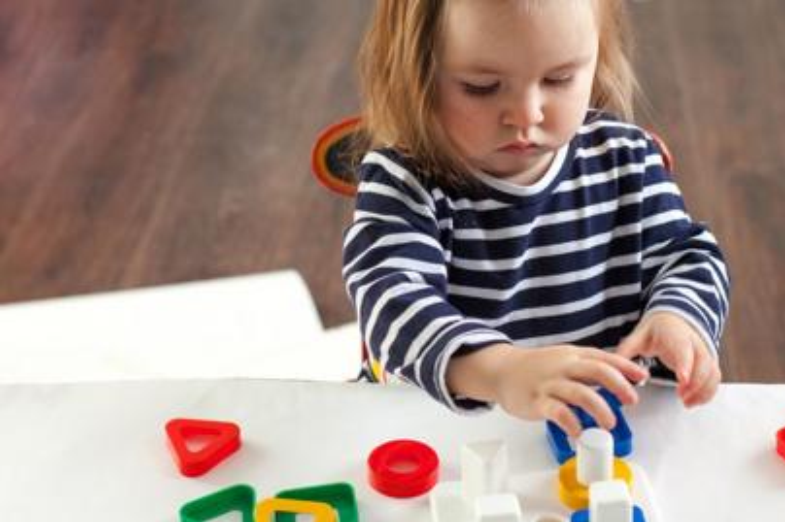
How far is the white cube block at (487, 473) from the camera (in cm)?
113.1
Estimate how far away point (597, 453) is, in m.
1.132
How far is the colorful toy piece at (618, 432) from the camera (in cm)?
119.8
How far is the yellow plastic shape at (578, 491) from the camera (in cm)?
116.8
